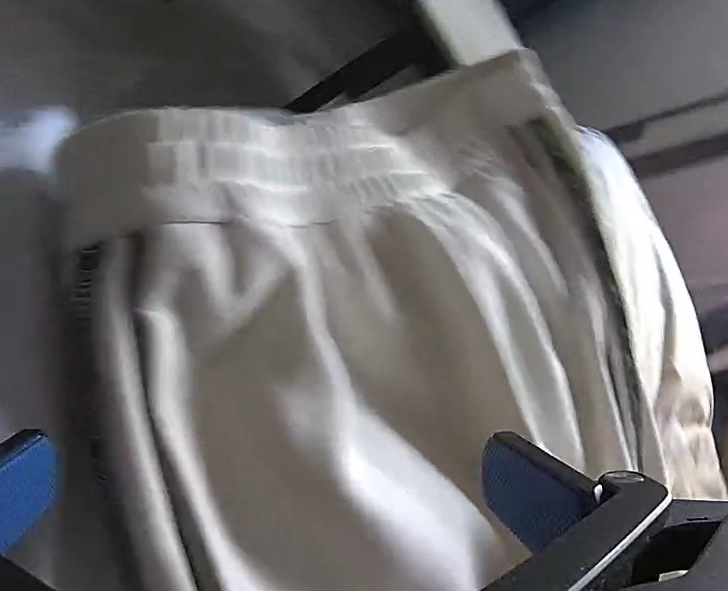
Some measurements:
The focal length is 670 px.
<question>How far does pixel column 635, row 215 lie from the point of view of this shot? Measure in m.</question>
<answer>Around 0.669 metres</answer>
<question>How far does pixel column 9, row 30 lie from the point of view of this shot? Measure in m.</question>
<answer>Around 0.942 metres</answer>
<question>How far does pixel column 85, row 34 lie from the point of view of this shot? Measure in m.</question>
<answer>Around 1.062 metres</answer>
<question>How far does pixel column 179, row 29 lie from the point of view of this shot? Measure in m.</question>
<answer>Around 1.248 metres</answer>
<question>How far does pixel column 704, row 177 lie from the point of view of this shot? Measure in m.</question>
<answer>Around 1.666 metres</answer>
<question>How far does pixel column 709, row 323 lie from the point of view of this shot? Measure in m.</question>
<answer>Around 1.283 metres</answer>
